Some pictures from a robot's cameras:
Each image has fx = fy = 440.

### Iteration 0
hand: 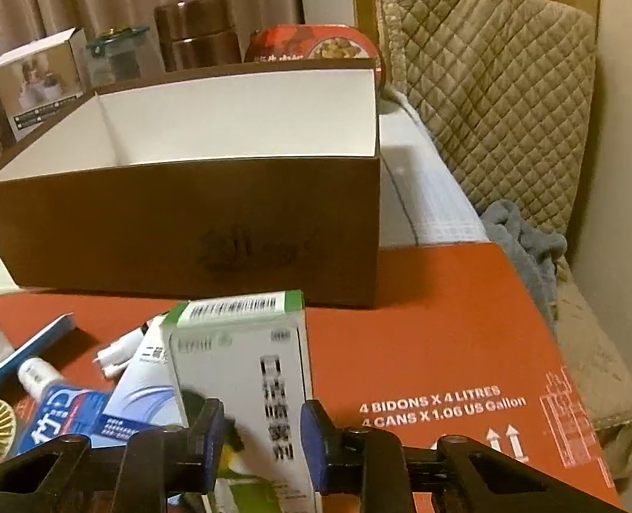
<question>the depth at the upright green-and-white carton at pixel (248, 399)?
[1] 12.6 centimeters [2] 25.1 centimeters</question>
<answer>[1]</answer>
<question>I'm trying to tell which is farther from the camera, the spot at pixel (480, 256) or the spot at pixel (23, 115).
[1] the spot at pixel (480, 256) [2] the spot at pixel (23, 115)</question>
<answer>[2]</answer>
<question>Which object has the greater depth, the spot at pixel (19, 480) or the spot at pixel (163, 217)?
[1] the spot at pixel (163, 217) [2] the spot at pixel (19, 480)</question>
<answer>[1]</answer>

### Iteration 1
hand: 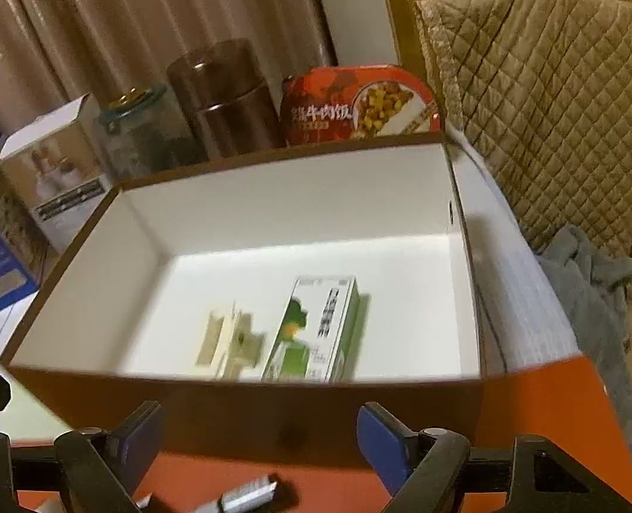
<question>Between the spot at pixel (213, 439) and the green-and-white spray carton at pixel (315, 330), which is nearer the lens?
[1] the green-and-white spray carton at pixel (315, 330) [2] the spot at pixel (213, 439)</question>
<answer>[2]</answer>
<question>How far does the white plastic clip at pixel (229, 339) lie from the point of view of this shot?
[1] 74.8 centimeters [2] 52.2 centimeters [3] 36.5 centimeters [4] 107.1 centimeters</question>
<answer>[3]</answer>

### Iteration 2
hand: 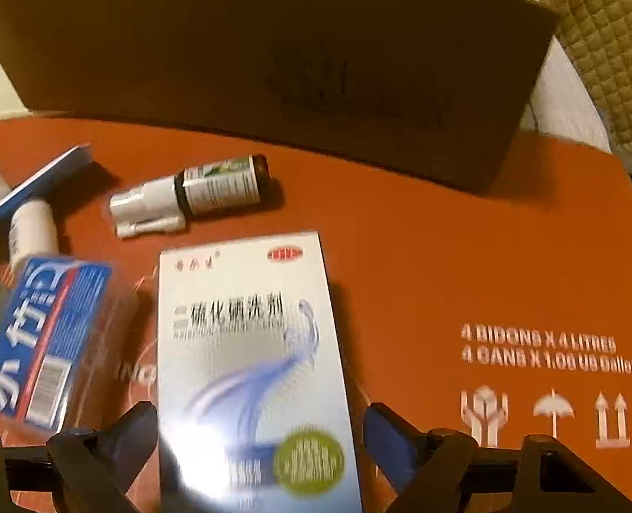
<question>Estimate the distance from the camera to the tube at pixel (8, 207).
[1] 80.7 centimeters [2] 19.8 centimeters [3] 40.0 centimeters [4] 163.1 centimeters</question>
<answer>[2]</answer>
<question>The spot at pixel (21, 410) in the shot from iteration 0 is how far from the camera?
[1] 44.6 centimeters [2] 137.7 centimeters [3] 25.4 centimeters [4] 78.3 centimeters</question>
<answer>[3]</answer>

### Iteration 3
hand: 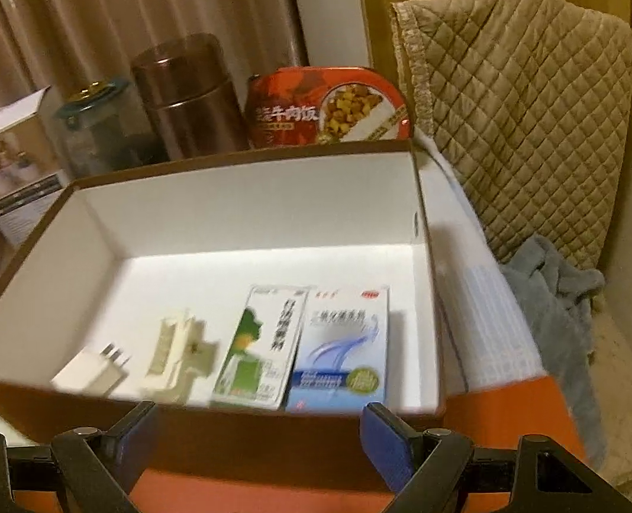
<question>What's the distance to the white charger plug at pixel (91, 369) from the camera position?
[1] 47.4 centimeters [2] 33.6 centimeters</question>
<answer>[2]</answer>
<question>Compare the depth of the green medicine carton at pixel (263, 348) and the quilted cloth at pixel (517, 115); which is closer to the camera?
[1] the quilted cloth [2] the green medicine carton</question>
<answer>[2]</answer>
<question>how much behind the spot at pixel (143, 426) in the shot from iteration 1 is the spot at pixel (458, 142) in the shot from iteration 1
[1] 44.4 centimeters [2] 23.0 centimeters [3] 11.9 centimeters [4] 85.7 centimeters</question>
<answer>[1]</answer>
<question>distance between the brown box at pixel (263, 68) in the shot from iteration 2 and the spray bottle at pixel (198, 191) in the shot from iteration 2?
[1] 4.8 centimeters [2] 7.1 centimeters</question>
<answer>[2]</answer>
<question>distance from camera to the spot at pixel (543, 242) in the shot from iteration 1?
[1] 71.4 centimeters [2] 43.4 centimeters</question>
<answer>[1]</answer>
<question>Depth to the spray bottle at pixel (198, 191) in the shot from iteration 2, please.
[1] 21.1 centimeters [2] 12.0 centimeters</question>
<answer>[1]</answer>
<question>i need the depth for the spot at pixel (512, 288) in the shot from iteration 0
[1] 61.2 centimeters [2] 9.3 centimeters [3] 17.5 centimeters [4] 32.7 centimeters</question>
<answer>[4]</answer>
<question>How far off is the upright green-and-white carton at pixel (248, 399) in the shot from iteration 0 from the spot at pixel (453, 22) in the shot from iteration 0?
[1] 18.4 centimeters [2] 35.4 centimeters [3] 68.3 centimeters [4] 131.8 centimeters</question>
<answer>[3]</answer>
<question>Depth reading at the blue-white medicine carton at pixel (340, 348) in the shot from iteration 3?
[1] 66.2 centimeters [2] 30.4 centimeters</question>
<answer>[2]</answer>
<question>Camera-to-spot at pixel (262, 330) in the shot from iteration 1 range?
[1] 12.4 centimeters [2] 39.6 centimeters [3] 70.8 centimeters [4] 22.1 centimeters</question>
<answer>[2]</answer>
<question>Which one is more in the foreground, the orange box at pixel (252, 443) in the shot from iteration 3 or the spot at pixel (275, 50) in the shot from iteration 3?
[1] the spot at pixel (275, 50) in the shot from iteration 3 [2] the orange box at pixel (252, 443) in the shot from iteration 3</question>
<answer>[2]</answer>
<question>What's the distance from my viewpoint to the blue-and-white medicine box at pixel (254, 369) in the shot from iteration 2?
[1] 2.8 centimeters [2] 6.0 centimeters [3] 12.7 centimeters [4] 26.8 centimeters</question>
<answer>[3]</answer>
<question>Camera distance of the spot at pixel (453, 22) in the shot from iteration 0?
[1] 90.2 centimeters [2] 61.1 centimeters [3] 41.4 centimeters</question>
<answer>[2]</answer>
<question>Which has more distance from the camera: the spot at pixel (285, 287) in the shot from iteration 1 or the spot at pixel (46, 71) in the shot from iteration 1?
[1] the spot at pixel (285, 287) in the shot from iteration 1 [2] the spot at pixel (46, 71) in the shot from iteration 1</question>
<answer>[2]</answer>
